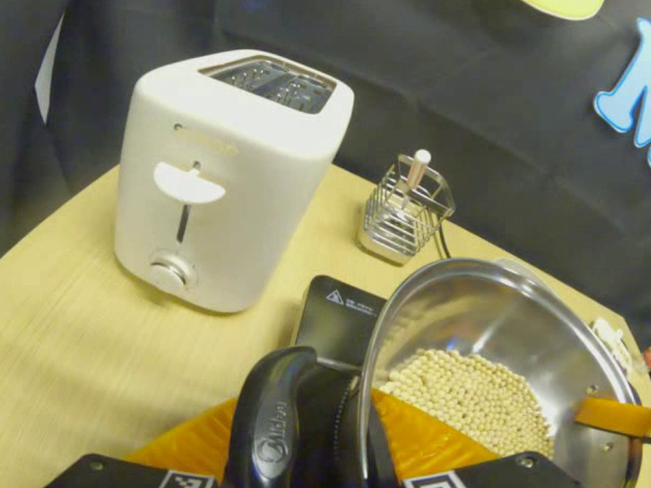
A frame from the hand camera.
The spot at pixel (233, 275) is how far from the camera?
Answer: about 0.222 metres
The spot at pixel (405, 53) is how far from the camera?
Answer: about 0.448 metres
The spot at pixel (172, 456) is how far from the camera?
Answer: about 0.077 metres
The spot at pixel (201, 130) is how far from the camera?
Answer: about 0.156 metres
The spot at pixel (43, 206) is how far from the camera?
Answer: about 0.561 metres
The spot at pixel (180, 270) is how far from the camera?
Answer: about 0.210 metres
